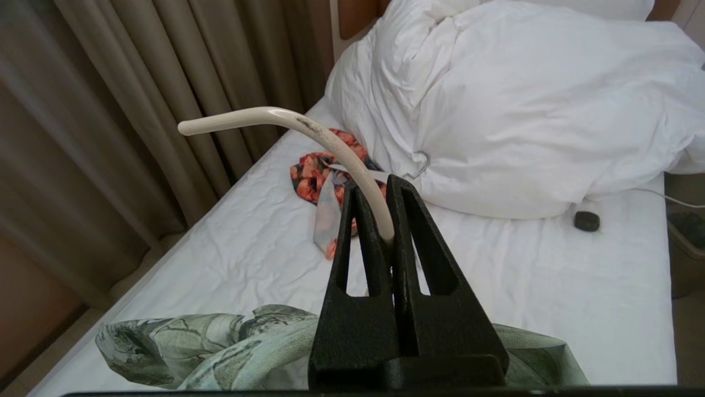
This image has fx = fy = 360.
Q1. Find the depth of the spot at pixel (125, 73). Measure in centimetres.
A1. 132.9 centimetres

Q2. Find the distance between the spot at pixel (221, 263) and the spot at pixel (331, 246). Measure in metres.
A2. 0.305 metres

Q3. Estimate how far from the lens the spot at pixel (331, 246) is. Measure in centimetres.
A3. 94.5 centimetres

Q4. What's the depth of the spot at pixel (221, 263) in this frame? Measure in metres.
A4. 0.961 metres

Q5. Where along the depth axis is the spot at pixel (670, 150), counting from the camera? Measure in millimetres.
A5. 838 millimetres

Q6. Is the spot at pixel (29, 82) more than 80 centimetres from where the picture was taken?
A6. Yes

